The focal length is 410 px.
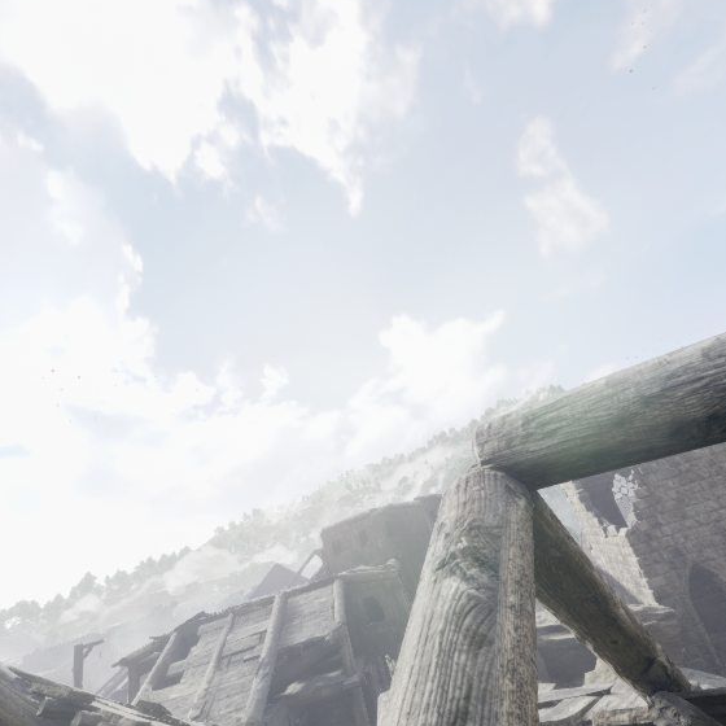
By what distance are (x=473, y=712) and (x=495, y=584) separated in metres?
0.46

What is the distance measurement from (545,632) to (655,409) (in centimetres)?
1886

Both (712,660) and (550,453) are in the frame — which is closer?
(550,453)

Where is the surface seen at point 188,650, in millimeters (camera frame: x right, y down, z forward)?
(-7291, 12161, 17133)

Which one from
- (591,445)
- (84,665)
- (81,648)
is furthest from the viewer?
(84,665)

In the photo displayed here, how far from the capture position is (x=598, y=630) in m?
2.82

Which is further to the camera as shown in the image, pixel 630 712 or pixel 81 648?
pixel 81 648

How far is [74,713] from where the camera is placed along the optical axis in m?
6.06

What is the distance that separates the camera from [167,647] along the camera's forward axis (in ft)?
52.8

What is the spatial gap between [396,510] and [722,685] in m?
18.1

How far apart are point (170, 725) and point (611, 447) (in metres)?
7.81

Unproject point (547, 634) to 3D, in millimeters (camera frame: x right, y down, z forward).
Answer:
(7403, 10955, 16004)

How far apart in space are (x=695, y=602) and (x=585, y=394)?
26.8 m

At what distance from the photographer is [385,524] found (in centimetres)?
2762

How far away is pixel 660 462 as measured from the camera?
18.0 metres

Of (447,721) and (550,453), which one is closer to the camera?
(447,721)

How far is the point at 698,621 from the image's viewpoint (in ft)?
51.0

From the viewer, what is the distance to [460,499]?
200 centimetres

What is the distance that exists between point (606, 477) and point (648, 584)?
295 inches

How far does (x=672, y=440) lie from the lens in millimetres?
1757

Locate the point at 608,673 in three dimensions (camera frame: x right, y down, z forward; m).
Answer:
(8.13, 10.34, 13.13)

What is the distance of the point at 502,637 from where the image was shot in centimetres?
132

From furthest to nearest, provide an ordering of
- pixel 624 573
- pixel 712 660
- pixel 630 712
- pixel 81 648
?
pixel 81 648 > pixel 624 573 > pixel 712 660 > pixel 630 712
